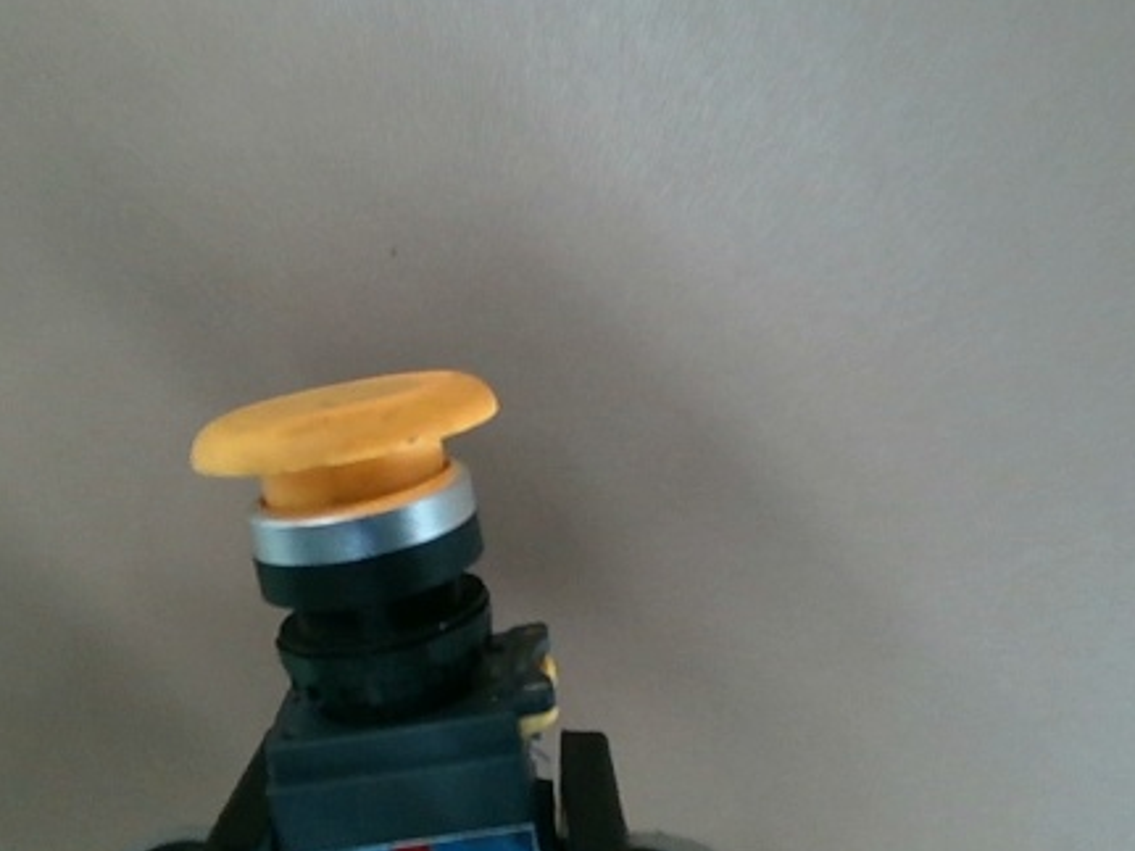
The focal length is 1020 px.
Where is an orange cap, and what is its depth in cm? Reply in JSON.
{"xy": [351, 425], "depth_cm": 12.4}
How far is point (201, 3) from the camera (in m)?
0.22
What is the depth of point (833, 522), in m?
0.24
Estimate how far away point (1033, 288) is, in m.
0.23
